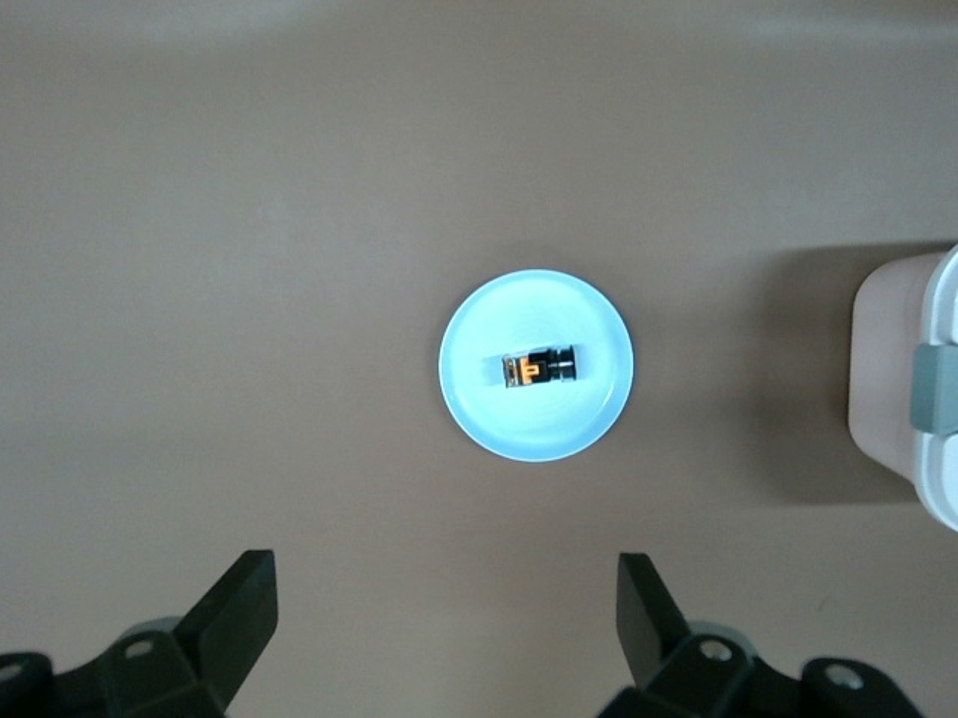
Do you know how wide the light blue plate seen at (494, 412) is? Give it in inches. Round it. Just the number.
7
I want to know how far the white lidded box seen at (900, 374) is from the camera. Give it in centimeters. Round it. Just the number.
47
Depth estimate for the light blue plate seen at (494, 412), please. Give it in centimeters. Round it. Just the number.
58
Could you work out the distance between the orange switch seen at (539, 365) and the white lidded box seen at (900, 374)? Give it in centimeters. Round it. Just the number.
30
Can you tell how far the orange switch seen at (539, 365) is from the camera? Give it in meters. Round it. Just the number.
0.53
